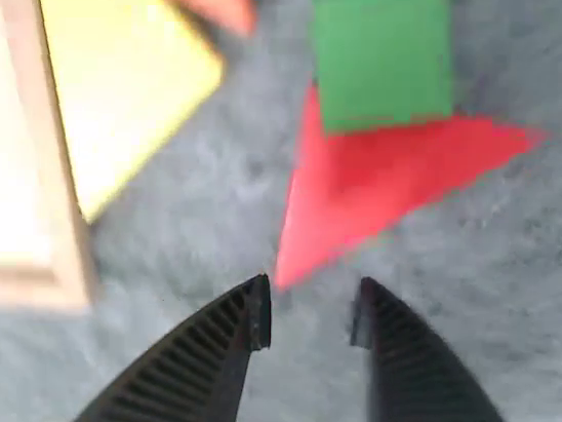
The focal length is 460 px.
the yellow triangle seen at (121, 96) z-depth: 14.8 cm
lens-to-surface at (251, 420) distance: 20.6 cm
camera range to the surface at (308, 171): 15.2 cm
